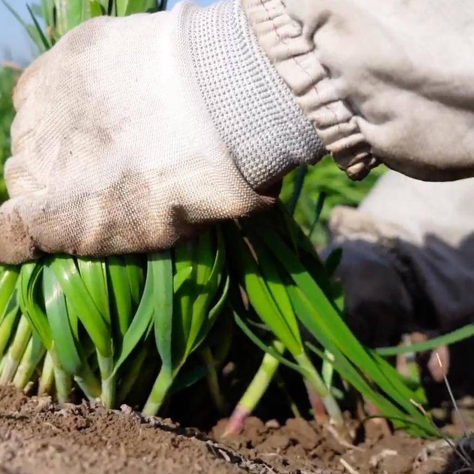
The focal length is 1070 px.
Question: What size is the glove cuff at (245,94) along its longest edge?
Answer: roughly 8.1 cm

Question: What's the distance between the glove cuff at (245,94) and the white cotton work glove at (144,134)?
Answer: roughly 4.6 cm

